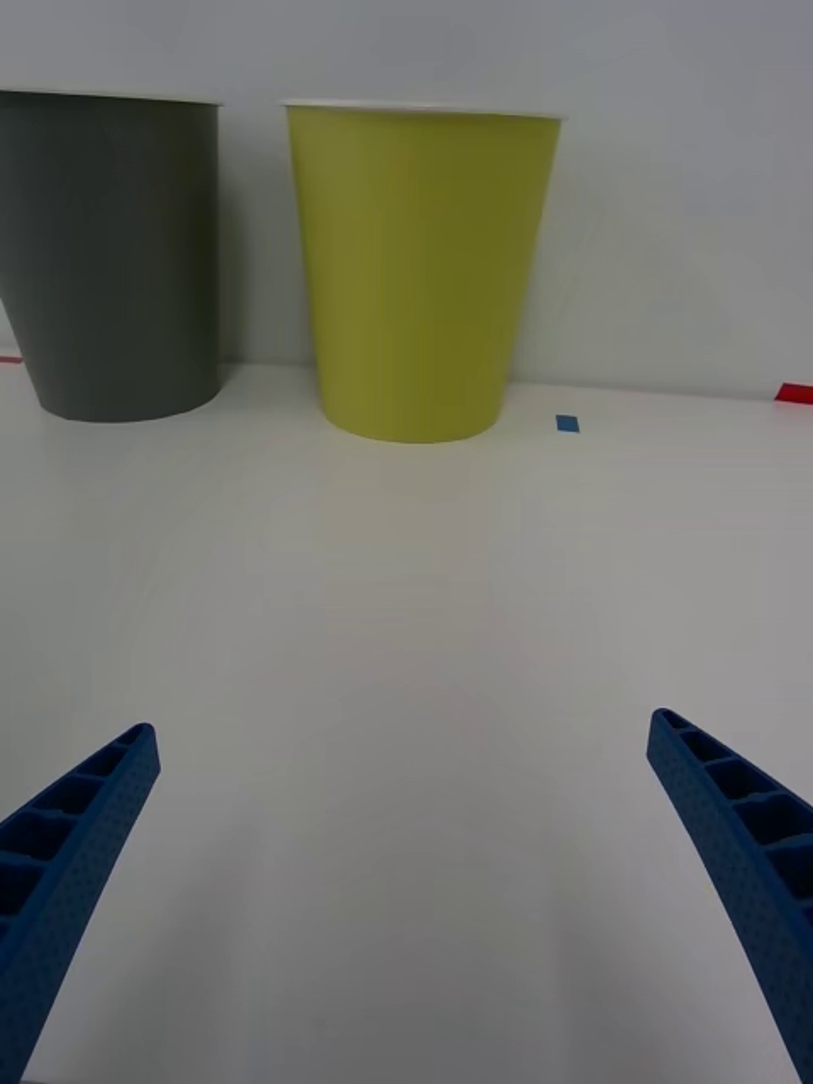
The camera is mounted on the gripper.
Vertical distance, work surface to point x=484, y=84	255 millimeters.
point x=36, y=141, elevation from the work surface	202 millimeters.
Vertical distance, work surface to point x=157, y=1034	0 millimeters.
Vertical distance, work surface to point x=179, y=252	130 millimeters.
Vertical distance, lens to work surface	220 millimeters.
